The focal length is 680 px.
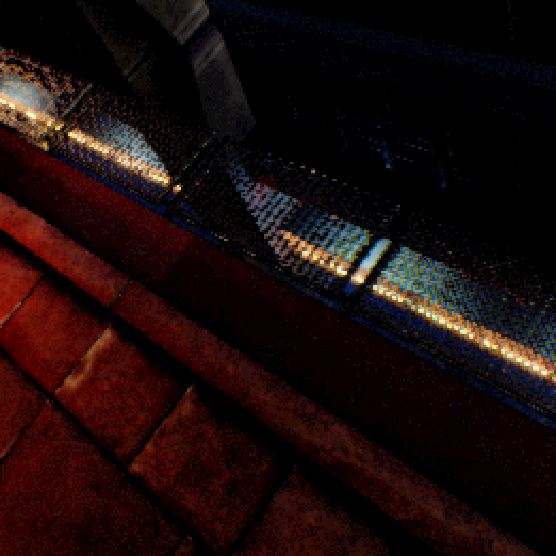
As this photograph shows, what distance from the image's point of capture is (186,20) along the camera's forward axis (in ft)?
63.1

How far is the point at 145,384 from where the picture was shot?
6556mm

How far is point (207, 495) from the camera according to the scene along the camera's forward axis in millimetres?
5905

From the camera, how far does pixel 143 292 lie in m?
6.87

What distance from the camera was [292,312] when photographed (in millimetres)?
6751

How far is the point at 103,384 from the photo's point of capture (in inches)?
263

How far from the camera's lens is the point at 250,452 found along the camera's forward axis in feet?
19.7

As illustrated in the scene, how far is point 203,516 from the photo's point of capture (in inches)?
230

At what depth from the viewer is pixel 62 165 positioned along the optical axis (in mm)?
8717

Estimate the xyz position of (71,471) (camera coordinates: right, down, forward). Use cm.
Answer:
(-199, 182, 636)

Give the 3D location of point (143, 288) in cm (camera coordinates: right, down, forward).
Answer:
(-142, 10, 690)
